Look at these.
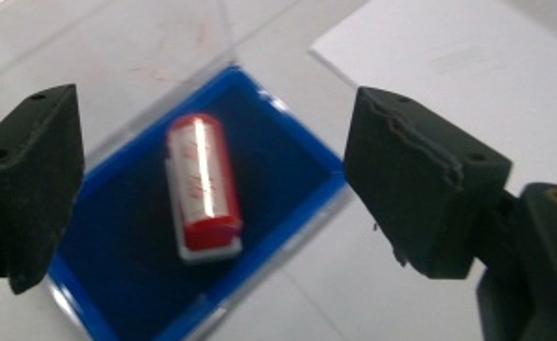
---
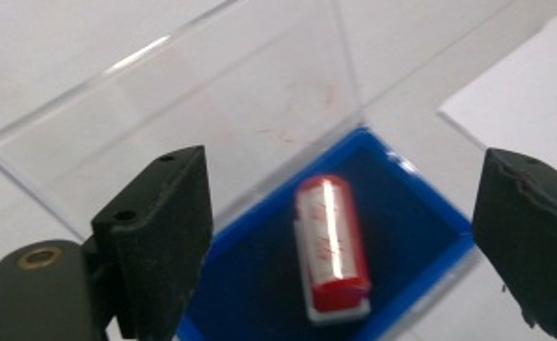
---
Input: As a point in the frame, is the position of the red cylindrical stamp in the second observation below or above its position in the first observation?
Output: Below.
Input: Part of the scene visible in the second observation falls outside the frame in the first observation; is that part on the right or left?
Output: Left.
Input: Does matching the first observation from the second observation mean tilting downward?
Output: Yes.
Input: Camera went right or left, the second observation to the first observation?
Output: Right.
